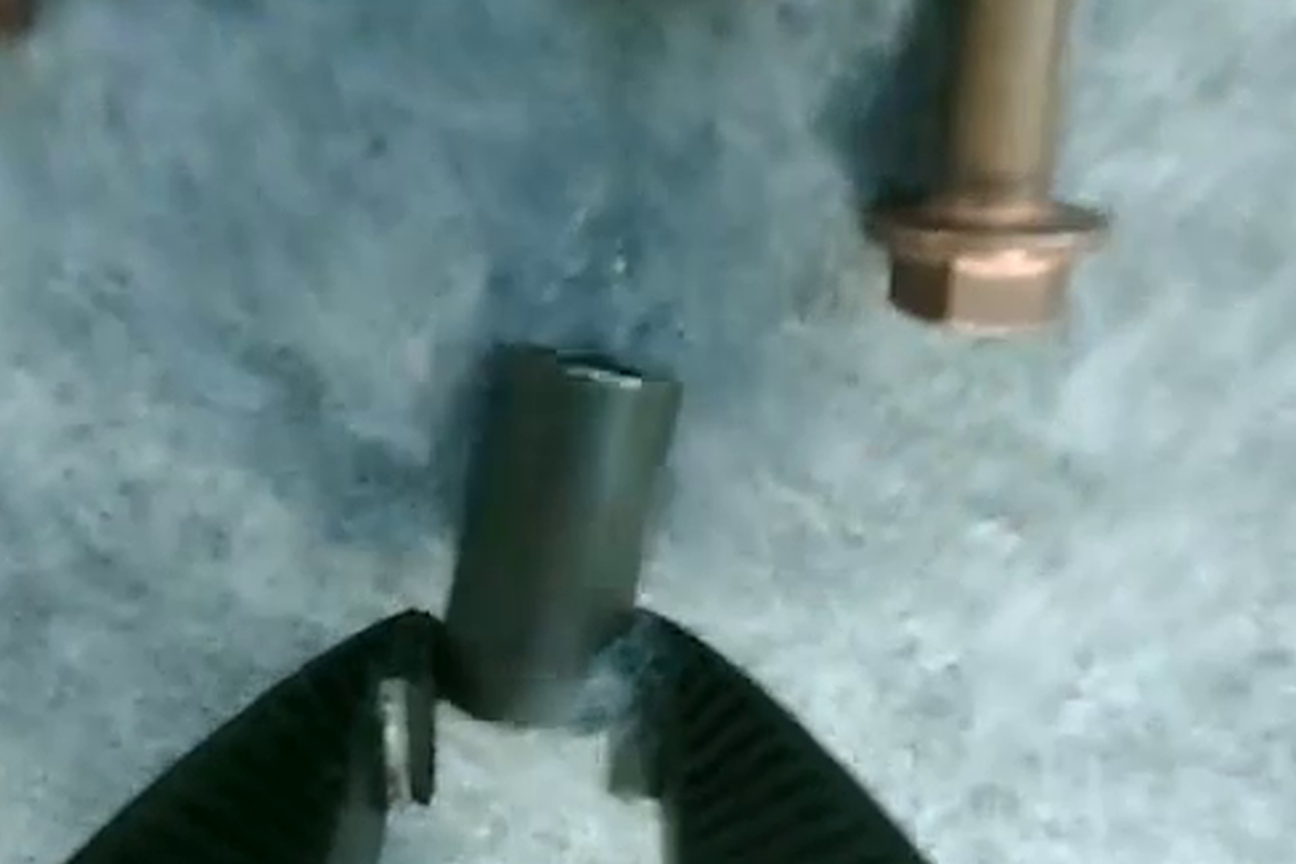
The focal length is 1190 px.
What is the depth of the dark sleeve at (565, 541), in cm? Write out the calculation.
Physical size ≈ 1.8 cm
Opposite edges: (462, 521), (641, 557)
Apparent size = sqrt((641 - 462)^2 + (557 - 521)^2) = 183 px
Depth = focal length * physical size / apparent size = 1190 * 1.8 / 183 = 11.7 cm
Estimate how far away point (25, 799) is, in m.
0.147
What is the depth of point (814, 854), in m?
0.091
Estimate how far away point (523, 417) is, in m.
0.107
